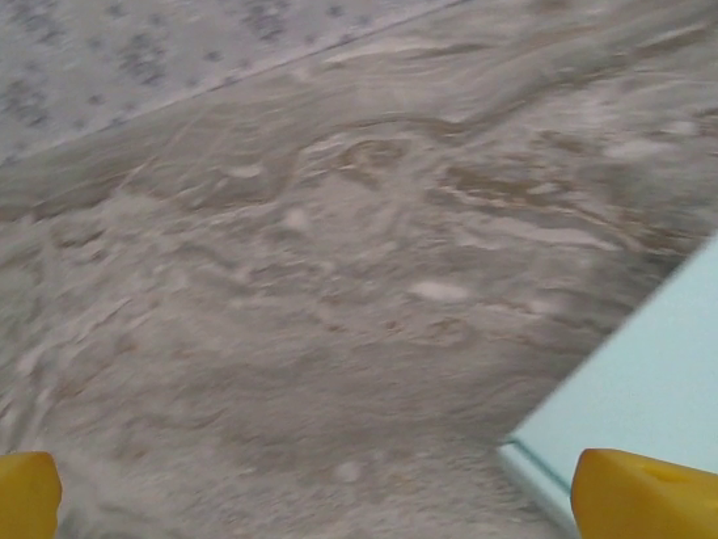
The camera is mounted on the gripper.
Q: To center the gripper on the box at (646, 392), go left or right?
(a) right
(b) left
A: (a)
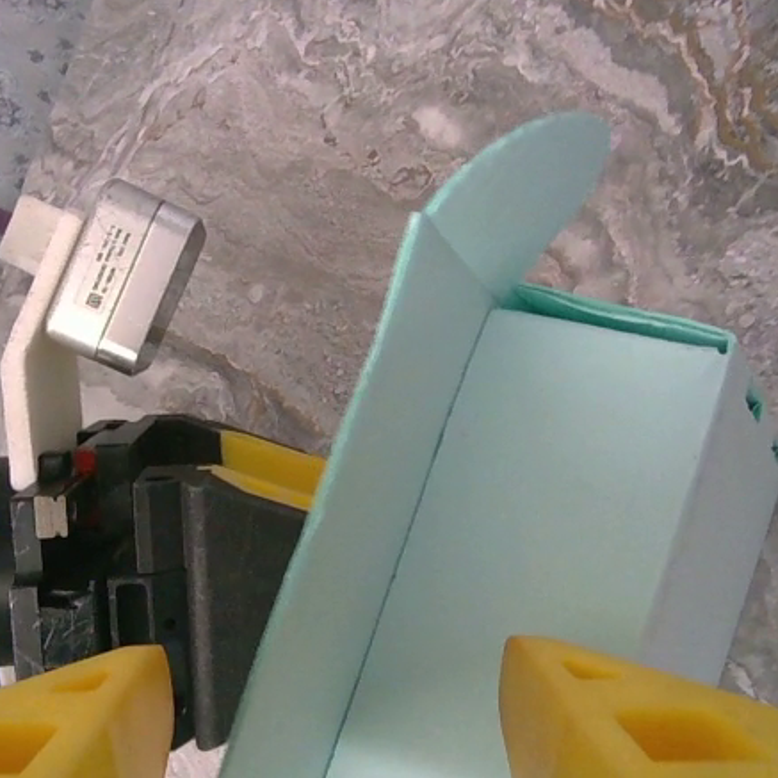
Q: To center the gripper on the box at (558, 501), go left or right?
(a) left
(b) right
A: (b)
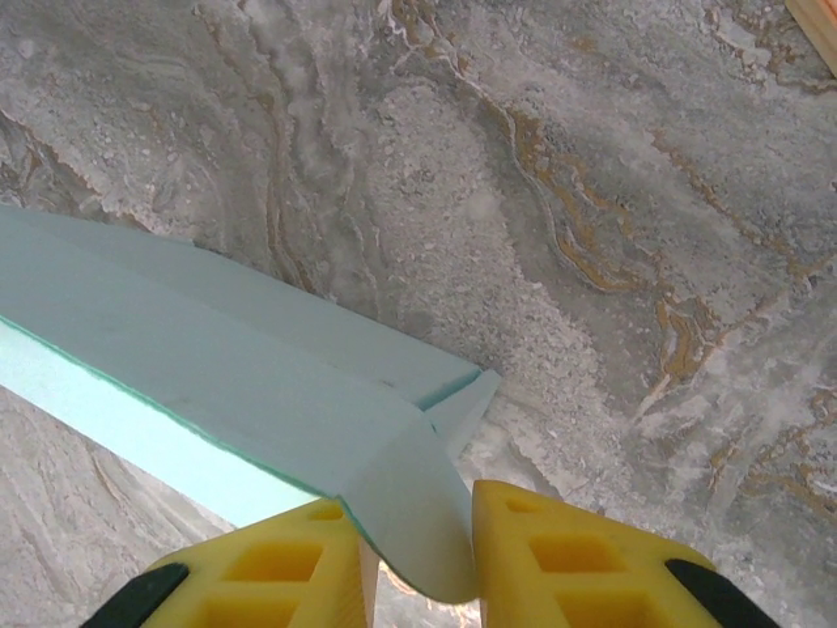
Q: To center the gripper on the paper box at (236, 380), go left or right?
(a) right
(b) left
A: (b)
